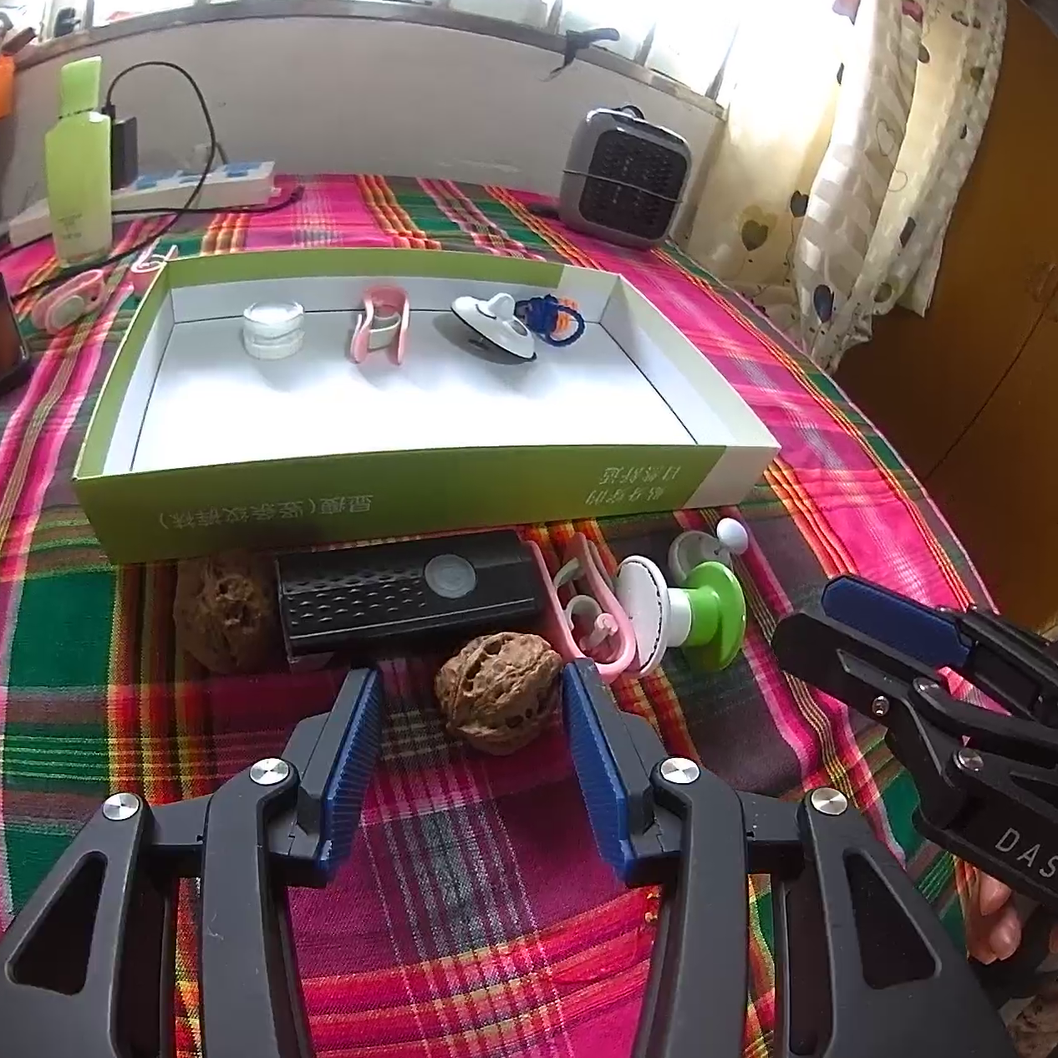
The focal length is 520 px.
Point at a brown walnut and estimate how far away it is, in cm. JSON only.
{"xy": [498, 703], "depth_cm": 10.8}
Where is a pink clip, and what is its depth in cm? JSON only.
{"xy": [590, 622], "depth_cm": 13.5}
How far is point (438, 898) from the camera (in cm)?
9.7
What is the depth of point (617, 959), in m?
0.092
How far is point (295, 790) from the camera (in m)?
0.074
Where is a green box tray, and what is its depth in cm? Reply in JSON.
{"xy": [389, 494], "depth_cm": 13.7}
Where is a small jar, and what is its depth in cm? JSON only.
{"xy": [274, 328], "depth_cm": 18.8}
